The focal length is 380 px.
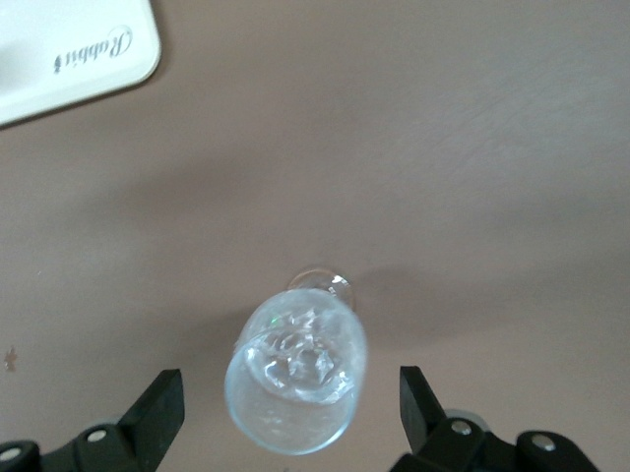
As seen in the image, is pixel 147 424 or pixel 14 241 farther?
pixel 14 241

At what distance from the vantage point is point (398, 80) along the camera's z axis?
0.359 meters

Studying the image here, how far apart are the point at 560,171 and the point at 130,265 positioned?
428mm

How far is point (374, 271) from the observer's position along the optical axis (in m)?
0.368

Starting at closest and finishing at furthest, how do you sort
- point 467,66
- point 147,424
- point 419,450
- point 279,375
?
point 419,450 < point 147,424 < point 279,375 < point 467,66

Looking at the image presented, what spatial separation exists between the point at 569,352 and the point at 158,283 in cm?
40.6

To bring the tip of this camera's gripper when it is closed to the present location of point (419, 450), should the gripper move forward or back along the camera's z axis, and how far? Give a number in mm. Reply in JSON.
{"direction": "back", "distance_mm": 70}

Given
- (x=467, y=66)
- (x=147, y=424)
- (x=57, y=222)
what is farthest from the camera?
(x=57, y=222)

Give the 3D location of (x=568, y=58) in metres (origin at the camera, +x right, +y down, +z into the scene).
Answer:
(0.230, -0.164, 0.346)

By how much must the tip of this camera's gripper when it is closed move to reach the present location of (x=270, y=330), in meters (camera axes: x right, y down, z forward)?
(-0.013, -0.012, 0.032)

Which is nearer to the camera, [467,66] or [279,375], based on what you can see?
[279,375]

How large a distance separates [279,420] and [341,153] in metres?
0.254

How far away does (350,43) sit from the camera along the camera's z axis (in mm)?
360

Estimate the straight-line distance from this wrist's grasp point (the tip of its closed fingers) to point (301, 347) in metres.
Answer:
0.035

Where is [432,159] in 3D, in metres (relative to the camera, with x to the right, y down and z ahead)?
(0.109, -0.074, 0.360)

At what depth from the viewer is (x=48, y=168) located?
0.390 meters

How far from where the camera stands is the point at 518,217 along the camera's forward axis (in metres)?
0.356

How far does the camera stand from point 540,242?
35.6cm

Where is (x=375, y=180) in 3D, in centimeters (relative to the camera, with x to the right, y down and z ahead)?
(5.6, -5.5, 36.4)

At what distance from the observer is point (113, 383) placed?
1.294 ft

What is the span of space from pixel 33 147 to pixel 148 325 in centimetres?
22.0

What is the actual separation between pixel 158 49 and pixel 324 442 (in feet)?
1.231

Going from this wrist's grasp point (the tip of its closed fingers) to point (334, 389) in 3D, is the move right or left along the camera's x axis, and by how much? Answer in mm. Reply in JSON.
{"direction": "right", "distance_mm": 19}

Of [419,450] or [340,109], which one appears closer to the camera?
[419,450]

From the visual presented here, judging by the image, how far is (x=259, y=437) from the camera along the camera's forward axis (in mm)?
176

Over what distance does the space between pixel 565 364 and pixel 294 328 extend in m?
0.301

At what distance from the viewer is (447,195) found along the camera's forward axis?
36.0 centimetres
